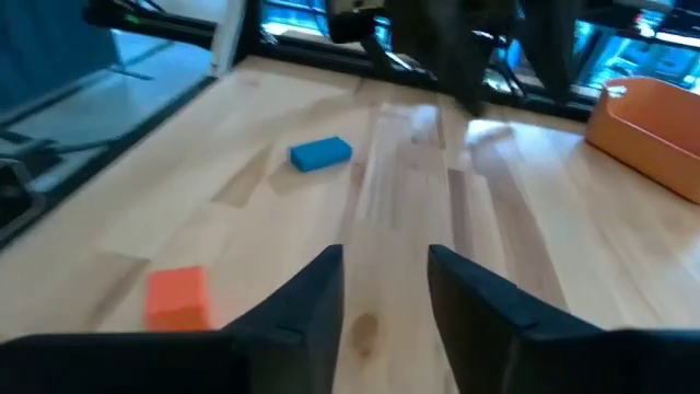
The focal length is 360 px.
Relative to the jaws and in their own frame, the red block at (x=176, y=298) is 11.3 cm to the left, 6.8 cm down and 7.2 cm forward.
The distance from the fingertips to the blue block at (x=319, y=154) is 26.3 cm.
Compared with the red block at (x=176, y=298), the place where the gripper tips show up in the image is higher.
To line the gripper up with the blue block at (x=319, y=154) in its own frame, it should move 4.9 cm to the left and 3.0 cm down.
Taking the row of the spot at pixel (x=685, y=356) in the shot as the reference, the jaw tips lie above it.
